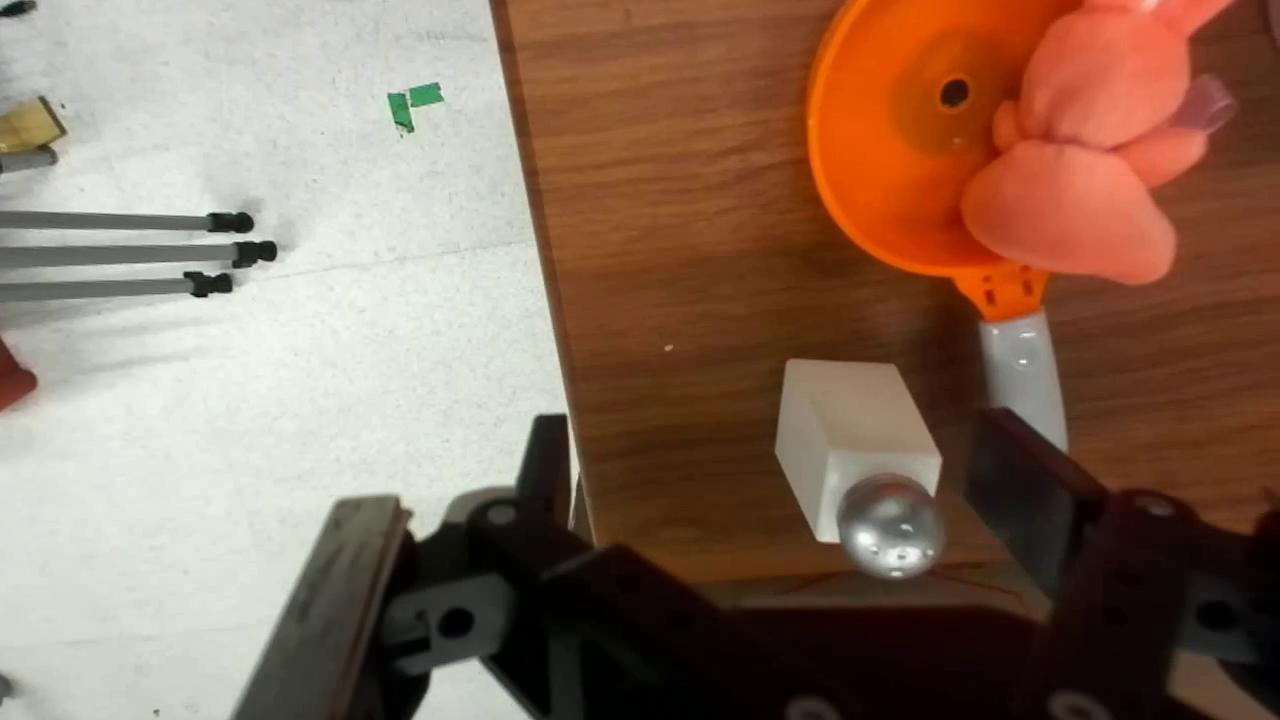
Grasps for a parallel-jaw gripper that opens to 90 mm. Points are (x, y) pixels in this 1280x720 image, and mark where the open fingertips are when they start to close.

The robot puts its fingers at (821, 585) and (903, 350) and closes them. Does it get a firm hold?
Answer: Yes

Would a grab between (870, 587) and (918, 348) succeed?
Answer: Yes

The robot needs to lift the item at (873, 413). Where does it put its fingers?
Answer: [[762, 511], [975, 431]]

